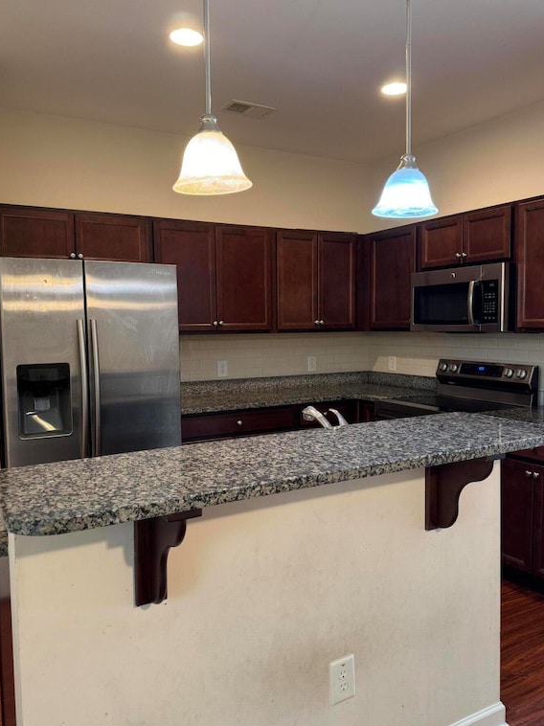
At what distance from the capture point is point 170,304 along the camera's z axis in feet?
10.2

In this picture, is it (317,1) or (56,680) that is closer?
(56,680)

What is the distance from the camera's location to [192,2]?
231 cm

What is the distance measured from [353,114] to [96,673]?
3.37 meters

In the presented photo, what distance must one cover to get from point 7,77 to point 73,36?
0.65 metres

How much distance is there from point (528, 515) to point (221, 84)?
2814 millimetres

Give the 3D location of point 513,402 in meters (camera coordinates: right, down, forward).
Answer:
(1.50, 0.25, 3.60)

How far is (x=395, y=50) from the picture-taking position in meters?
2.76

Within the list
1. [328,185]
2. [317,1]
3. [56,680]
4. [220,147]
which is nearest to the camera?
[56,680]

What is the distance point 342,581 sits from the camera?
1.68 meters

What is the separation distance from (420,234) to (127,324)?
7.04ft

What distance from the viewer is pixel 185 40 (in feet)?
8.51

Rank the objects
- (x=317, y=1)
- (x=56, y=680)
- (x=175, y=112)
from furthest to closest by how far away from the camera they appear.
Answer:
(x=175, y=112) → (x=317, y=1) → (x=56, y=680)

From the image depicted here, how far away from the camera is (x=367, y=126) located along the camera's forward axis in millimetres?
3868

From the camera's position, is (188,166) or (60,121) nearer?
(188,166)

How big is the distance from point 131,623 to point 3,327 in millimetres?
1835

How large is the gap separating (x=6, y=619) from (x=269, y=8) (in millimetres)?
2393

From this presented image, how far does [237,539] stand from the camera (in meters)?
1.51

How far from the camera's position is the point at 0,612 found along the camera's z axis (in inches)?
65.5

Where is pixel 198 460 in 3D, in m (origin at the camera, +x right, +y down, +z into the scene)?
(-0.19, 0.25, 1.50)

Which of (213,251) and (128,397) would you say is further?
(213,251)

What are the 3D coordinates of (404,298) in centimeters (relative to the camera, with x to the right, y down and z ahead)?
(95, -46, 416)

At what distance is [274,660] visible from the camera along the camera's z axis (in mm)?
1581
